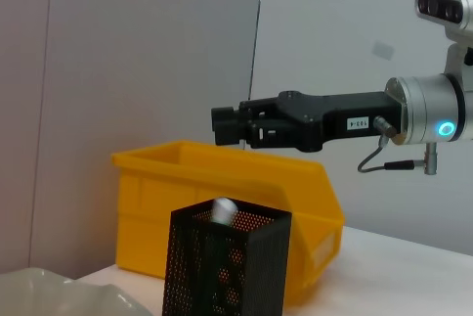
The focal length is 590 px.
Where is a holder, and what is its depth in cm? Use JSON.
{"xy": [225, 277], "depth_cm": 43.9}
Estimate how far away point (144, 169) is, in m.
0.58
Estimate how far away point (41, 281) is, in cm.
44.4
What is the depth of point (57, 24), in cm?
56.6
